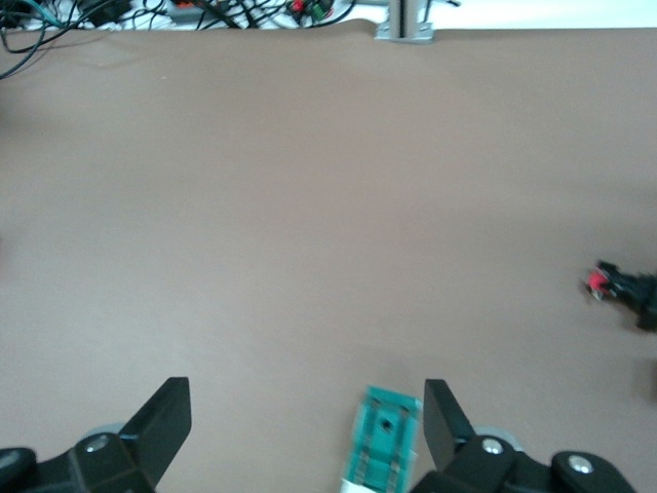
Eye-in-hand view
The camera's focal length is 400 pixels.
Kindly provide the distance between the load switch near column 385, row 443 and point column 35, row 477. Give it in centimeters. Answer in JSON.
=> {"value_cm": 22.2}
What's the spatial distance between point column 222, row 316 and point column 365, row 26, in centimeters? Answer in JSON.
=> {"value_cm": 48.7}
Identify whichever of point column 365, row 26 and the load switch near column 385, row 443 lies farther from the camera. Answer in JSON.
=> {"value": "point column 365, row 26"}
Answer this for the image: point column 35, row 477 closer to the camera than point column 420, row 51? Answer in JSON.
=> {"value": true}
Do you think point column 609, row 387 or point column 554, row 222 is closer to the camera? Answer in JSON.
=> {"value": "point column 609, row 387"}
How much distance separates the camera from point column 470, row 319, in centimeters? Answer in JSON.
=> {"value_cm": 35.7}
